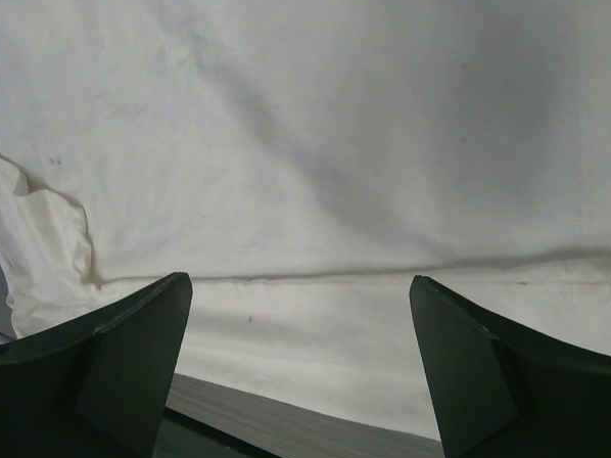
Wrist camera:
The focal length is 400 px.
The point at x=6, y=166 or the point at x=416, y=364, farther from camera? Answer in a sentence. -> When the point at x=6, y=166 and the point at x=416, y=364 are compared by camera distance, the farther is the point at x=6, y=166.
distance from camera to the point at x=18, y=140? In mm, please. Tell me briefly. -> The depth of the point at x=18, y=140 is 383 mm.
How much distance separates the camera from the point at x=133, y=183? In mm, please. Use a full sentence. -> The distance from the camera to the point at x=133, y=183 comes out to 312 mm.
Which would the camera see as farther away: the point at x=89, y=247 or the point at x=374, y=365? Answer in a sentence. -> As for the point at x=89, y=247 and the point at x=374, y=365, the farther away is the point at x=89, y=247.
